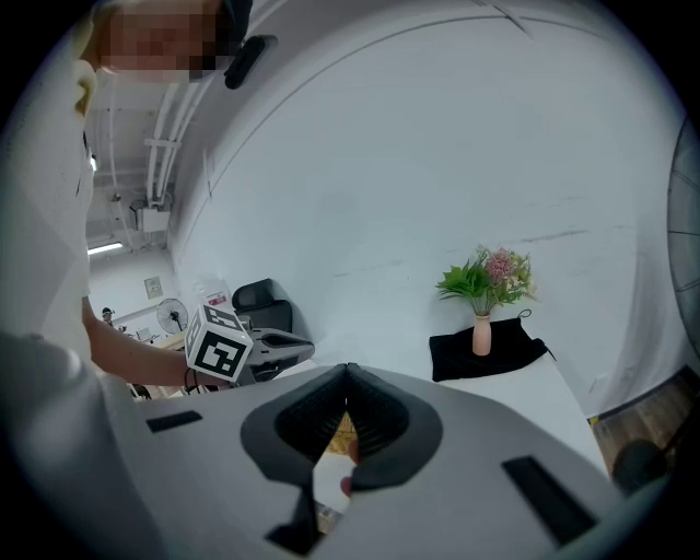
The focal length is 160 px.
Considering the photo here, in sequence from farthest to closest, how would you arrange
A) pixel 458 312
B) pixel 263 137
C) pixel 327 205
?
1. pixel 263 137
2. pixel 327 205
3. pixel 458 312

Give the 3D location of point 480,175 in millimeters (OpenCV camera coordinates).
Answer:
(419, -339, 389)

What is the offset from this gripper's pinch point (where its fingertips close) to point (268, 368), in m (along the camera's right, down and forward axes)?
(-0.116, 0.079, 0.114)

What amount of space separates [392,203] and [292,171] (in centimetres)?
54.9

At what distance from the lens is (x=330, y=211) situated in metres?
0.676

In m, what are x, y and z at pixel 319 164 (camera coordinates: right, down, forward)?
(-0.132, -0.526, 0.645)

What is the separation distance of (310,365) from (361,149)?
2.911ft

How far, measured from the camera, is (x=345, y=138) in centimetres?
56.4

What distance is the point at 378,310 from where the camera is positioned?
0.674m

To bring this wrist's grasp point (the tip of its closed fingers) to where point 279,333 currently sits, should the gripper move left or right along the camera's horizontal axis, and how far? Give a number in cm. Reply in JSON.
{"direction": "left", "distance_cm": 12.4}

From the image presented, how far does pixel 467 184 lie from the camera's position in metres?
0.418

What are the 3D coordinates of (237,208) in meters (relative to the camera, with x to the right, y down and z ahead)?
(-0.809, -0.533, 1.010)

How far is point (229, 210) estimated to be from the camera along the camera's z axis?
1.073 meters

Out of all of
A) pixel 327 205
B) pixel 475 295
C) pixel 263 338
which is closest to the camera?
pixel 263 338

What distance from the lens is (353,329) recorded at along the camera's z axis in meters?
0.757

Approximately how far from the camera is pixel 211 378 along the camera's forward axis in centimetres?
17.1

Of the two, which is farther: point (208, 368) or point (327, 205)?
point (327, 205)

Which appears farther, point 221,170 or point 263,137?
point 221,170

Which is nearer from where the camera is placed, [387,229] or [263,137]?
[387,229]

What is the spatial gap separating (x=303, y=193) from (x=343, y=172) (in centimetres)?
22.9

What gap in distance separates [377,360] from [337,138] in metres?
0.910

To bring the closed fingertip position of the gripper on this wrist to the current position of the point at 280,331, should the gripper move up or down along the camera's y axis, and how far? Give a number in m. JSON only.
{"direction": "down", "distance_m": 0.044}

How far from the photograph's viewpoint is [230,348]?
0.555 ft

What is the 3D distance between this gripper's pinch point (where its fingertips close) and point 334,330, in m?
0.742

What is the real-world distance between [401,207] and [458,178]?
21.5 cm

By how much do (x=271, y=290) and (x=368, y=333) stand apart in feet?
2.048

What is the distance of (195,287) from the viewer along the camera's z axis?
116.5 cm
